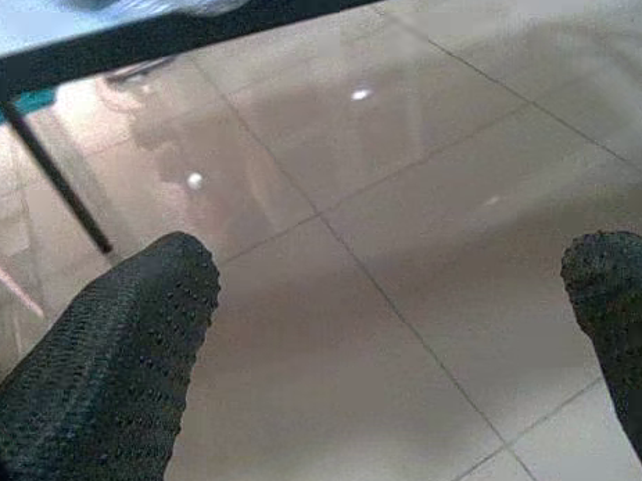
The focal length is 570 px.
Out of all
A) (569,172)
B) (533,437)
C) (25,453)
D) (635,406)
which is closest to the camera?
(25,453)

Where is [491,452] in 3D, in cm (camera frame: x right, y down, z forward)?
(21.3, 26.4, 70.8)

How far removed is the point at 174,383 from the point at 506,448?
715 mm

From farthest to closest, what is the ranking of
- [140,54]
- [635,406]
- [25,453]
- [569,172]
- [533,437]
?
1. [569,172]
2. [533,437]
3. [140,54]
4. [635,406]
5. [25,453]

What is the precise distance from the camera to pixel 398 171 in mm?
1018

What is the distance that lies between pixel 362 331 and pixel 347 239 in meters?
0.17

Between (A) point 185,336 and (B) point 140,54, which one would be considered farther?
(B) point 140,54

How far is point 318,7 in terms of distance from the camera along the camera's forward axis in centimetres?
22.1

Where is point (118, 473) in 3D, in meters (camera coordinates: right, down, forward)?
(-0.023, 0.026, 0.067)

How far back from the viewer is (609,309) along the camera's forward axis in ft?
0.28

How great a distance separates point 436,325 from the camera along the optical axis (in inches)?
32.51

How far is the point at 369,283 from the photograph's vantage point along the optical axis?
888 mm

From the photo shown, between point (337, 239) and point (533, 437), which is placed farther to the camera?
point (337, 239)

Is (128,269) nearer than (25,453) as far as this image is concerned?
No

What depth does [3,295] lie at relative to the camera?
3.317 ft

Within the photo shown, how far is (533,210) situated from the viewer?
2.952 feet

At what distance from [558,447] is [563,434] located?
1.8 cm

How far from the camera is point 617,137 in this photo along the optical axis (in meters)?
0.96

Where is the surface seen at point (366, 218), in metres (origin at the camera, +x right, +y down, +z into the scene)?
(0.079, -0.038, 0.965)

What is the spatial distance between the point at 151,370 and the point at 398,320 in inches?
30.89

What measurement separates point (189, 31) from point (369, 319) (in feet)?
2.22

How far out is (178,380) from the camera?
0.08 metres
